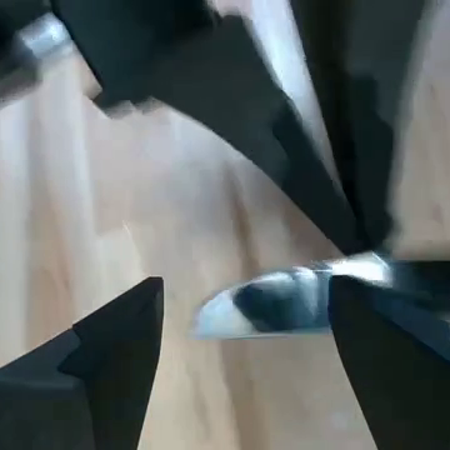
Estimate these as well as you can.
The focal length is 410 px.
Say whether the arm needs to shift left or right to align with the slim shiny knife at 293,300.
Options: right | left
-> right
